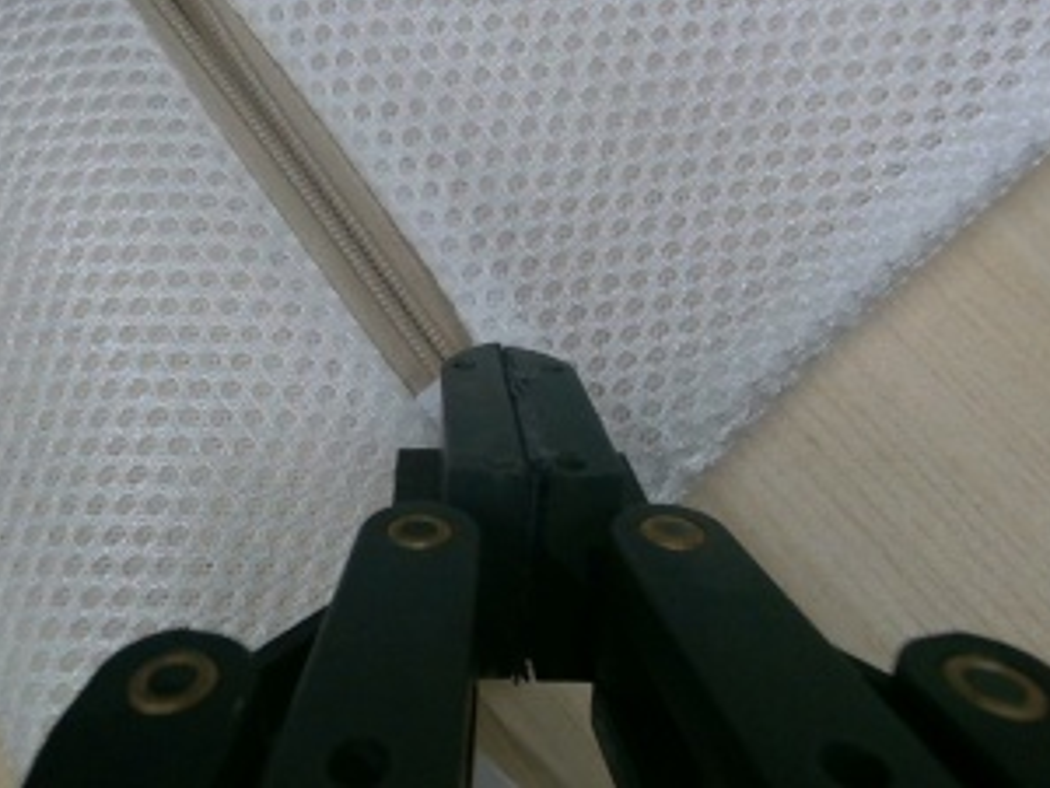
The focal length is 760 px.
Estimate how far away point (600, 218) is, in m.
0.114
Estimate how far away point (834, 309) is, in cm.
11.0
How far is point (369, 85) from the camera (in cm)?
12.1
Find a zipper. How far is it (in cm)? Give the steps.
Pixel: (292, 141)
Edges: (254, 173), (322, 124)
Size in pixels = sqrt((322 - 254)^2 + (173 - 124)^2) = 84 px
Real size: about 1.3 cm
Distance = focal length * real size / size in pixels = 760 * 1.3 / 84 = 11.8 cm
